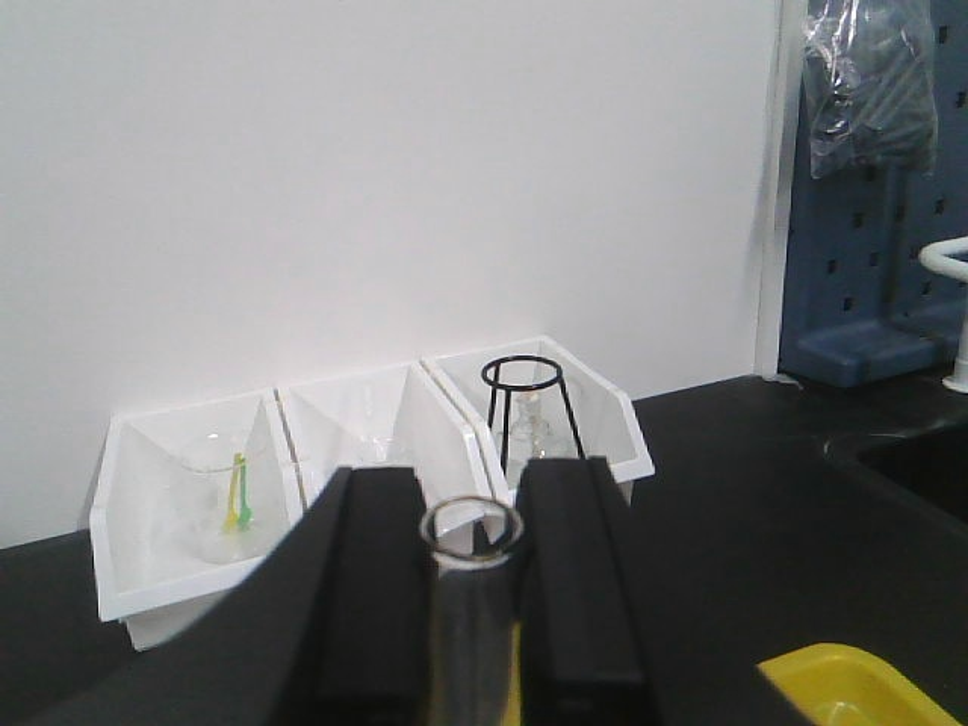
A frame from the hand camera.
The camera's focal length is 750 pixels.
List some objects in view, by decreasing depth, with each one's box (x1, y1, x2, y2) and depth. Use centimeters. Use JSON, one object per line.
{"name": "blue pegboard panel", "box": [779, 0, 968, 387], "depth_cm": 101.2}
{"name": "clear plastic bag", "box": [803, 0, 938, 178], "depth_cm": 83.7}
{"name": "white plastic bin", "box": [280, 363, 492, 507], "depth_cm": 83.0}
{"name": "white pipe", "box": [918, 237, 968, 393], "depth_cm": 80.8}
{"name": "black wire stand", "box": [481, 354, 585, 473], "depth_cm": 79.5}
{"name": "white plastic bin", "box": [422, 336, 655, 504], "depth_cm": 74.0}
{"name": "white plastic bin", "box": [89, 390, 302, 650], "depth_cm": 69.9}
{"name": "yellow plastic tray", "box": [758, 643, 960, 726], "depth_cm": 50.4}

